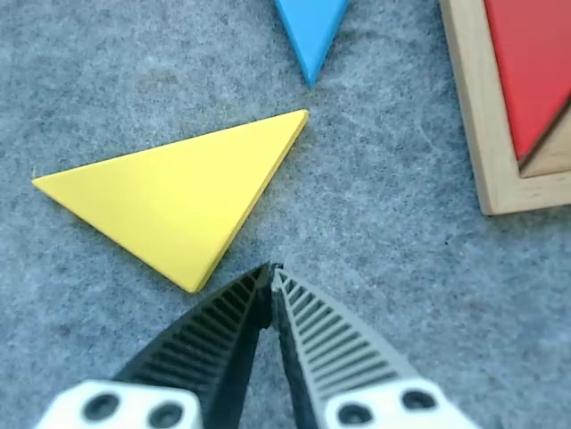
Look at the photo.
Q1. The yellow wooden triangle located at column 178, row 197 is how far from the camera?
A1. Its depth is about 12.5 centimeters.

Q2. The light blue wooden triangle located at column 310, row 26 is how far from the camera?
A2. Its depth is about 12.4 centimeters.

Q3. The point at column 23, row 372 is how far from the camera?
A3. Its depth is about 13.5 centimeters.

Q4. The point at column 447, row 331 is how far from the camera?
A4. Its depth is about 12.2 centimeters.

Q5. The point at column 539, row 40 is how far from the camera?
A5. Its depth is about 11.5 centimeters.

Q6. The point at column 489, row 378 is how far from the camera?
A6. Its depth is about 12.0 centimeters.

